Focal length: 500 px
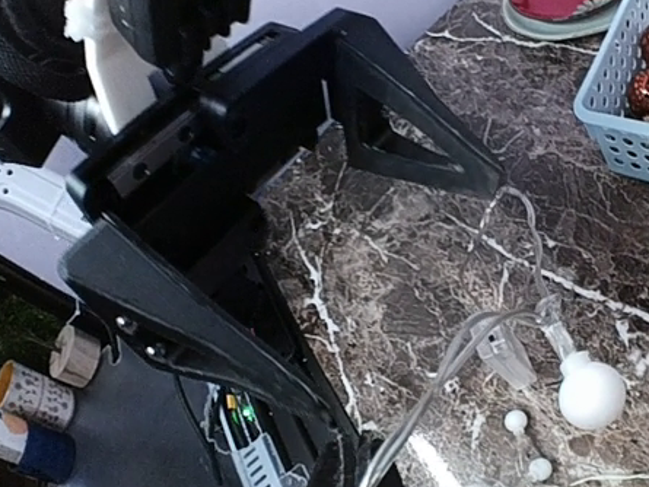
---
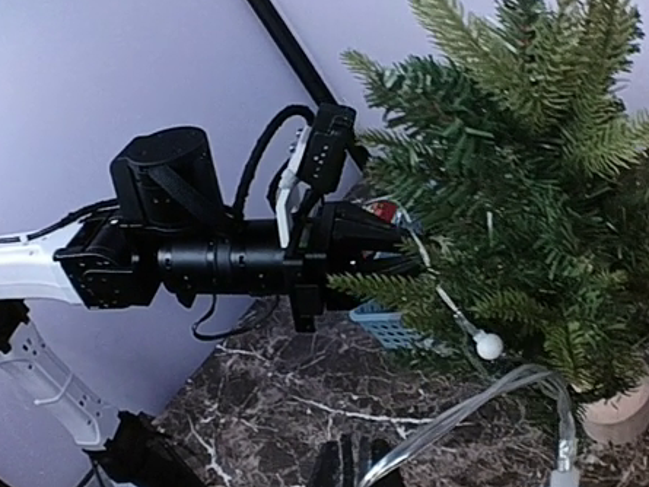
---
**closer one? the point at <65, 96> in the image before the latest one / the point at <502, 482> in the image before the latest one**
point at <65, 96> in the image before the latest one

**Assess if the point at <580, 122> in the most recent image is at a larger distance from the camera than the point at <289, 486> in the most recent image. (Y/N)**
N.

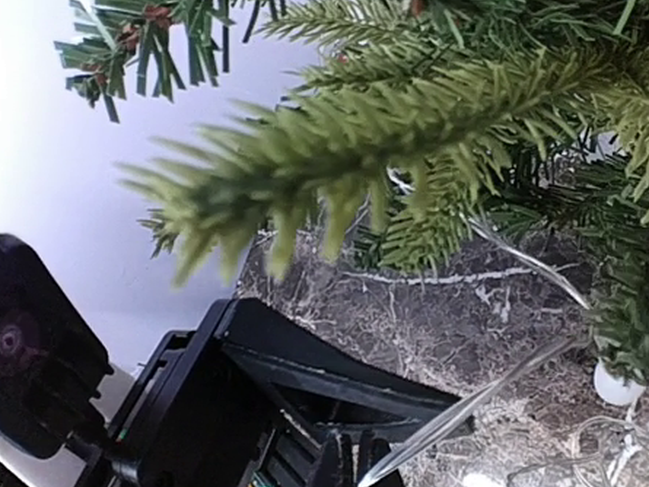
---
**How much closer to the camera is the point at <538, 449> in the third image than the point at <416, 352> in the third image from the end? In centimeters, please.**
10.0

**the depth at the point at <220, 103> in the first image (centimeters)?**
15.1

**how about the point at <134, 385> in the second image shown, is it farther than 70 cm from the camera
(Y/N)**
Y.

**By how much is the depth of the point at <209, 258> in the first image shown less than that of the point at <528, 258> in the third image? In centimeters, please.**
18.4

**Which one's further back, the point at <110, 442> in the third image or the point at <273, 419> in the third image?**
point at <273, 419> in the third image

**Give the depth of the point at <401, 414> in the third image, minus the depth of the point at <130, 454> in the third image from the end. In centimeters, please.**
-43.1

